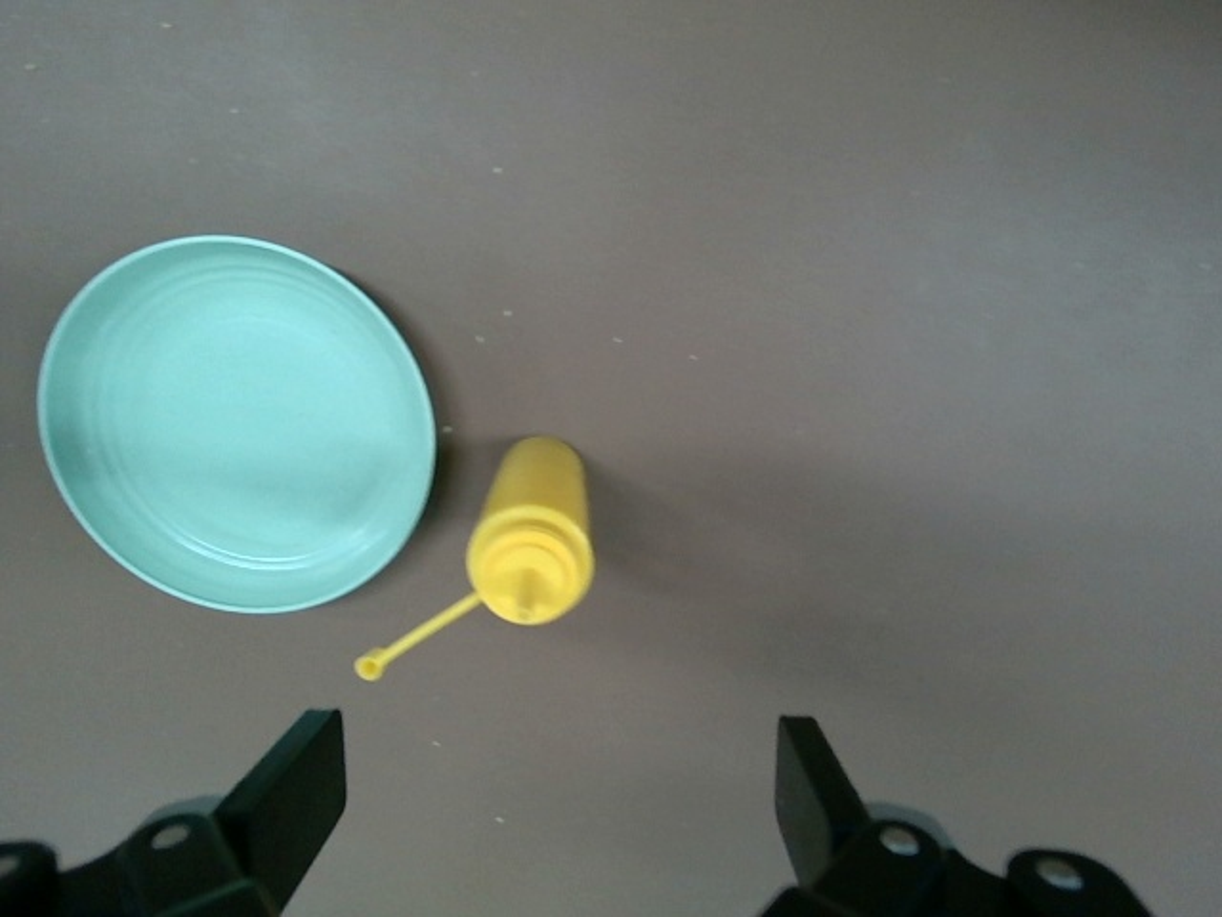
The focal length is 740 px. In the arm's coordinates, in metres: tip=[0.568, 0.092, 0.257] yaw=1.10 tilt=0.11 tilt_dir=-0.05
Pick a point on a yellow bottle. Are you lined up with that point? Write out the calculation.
Yellow bottle: at (527, 549)
Where the gripper would land: (570, 555)
Gap right in the image ≈ -0.015 m
Gap up in the image ≈ 0.003 m
Image right, in the arm's axes = (cos(yaw), sin(yaw)) = (cos(1.10), sin(1.10)) = (0.454, 0.891)
Image up, in the arm's axes = (-sin(yaw), cos(yaw)) = (-0.891, 0.454)
Move = gap right × image right + gap up × image up = -0.015 × (0.454, 0.891) + 0.003 × (-0.891, 0.454) = (-0.009, -0.012) m
New position = tip + move = (0.568, 0.092) + (-0.009, -0.012) = (0.559, 0.080) m
Distance to move = √((-0.009)² + (-0.012)²) = 0.015 m
Lined up (within 0.02 m)? 0.015 < 0.02, so yes
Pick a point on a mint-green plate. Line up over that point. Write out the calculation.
Mint-green plate: at (235, 415)
Where the gripper would land: (570, 555)
Gap right in the image ≈ -0.180 m
Gap up in the image ≈ 0.035 m
Image right, in the arm's axes = (cos(yaw), sin(yaw)) = (cos(1.10), sin(1.10)) = (0.454, 0.891)
Image up, in the arm's axes = (-sin(yaw), cos(yaw)) = (-0.891, 0.454)
Move = gap right × image right + gap up × image up = -0.180 × (0.454, 0.891) + 0.035 × (-0.891, 0.454) = (-0.113, -0.144) m
New position = tip + move = (0.568, 0.092) + (-0.113, -0.144) = (0.455, -0.052) m
Distance to move = √((-0.113)² + (-0.144)²) = 0.183 m
Already lined up (within 0.02 m)? 0.183 ≥ 0.02, so no
